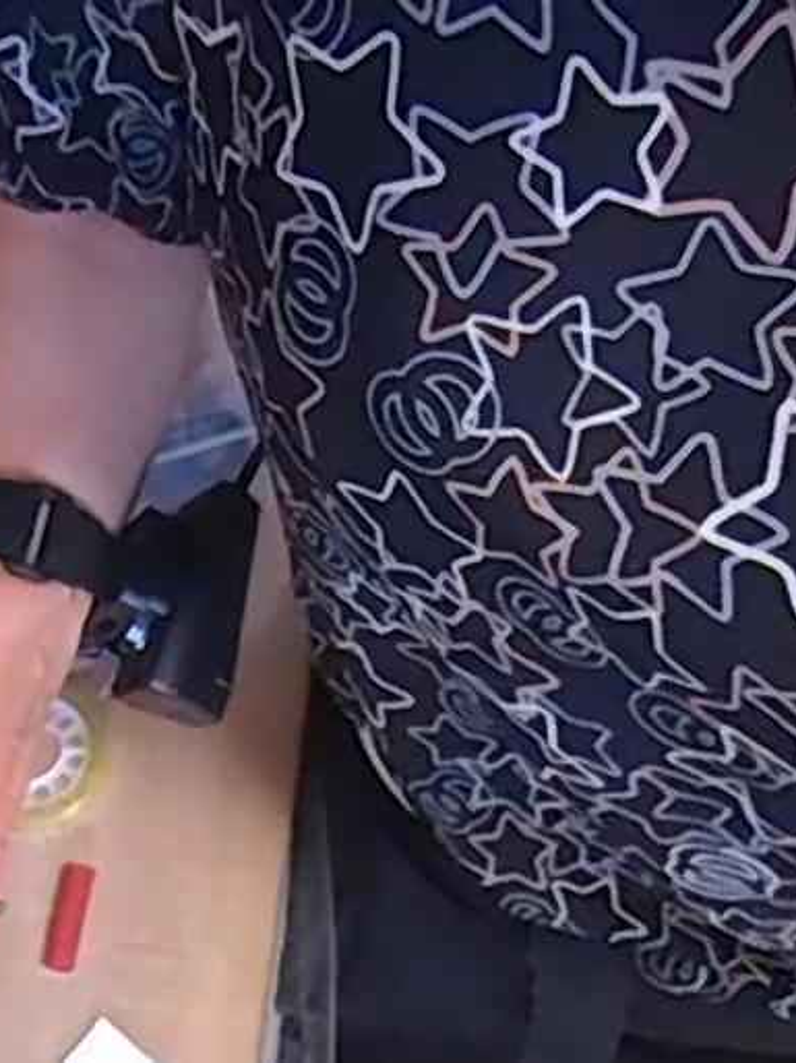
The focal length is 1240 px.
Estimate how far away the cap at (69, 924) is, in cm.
46.0
